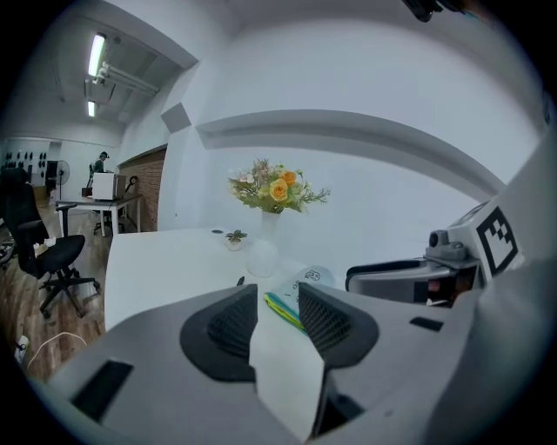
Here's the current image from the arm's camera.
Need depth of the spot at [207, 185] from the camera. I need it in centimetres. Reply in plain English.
Looks like 98.3 centimetres.
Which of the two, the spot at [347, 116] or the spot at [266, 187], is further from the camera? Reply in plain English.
The spot at [347, 116] is farther.
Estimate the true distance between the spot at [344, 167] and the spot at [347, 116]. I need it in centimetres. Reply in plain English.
25.3 centimetres or so.
